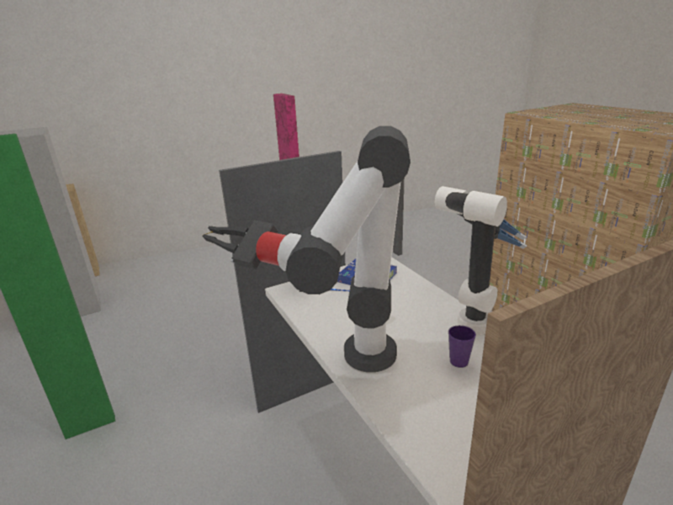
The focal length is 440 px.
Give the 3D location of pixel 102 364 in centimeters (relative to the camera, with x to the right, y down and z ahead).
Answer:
(-137.3, 65.3, 256.8)

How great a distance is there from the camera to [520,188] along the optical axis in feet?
8.07

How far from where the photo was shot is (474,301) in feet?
3.90

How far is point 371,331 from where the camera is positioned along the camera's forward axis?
1079mm

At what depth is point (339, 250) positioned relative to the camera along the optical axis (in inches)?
34.66

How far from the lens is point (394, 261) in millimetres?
1650

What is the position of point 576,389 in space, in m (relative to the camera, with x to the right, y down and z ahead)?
(0.378, 0.215, 0.690)

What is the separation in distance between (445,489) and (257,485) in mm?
1256

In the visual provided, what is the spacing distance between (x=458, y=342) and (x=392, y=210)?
0.37m

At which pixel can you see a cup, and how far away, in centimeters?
(460,347), 106.9 centimeters

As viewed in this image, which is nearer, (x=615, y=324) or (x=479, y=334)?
(x=615, y=324)

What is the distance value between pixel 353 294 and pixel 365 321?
7.6 centimetres

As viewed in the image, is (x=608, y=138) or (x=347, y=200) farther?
(x=608, y=138)

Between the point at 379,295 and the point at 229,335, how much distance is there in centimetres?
197.1

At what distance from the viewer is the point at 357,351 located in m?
1.12

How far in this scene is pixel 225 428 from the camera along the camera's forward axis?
2095 mm

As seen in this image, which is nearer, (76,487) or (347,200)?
(347,200)

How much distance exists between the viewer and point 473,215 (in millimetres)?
1085
